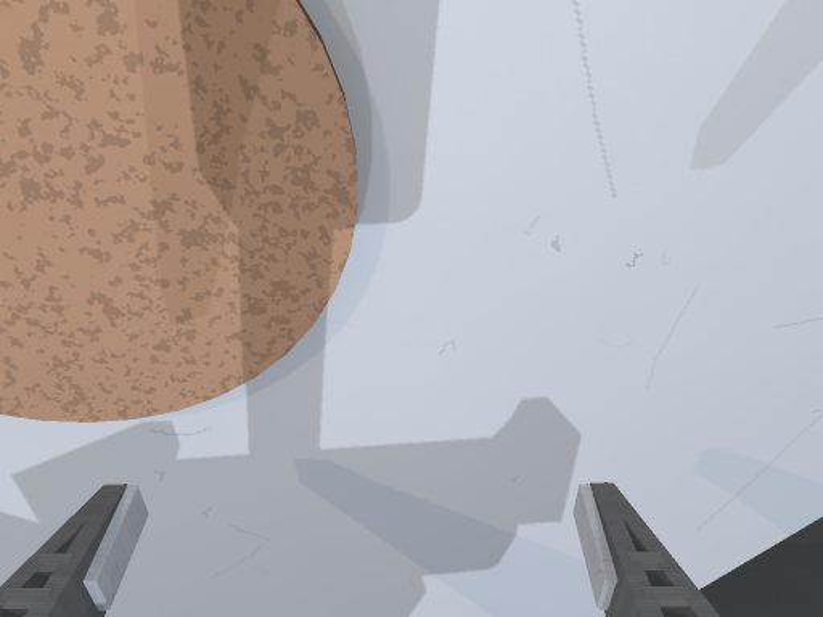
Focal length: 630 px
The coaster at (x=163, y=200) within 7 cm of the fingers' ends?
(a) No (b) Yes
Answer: b
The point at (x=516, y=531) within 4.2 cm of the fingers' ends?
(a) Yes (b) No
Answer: b
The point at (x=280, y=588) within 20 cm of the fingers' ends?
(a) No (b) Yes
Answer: b
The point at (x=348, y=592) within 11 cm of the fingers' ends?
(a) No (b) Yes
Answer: b
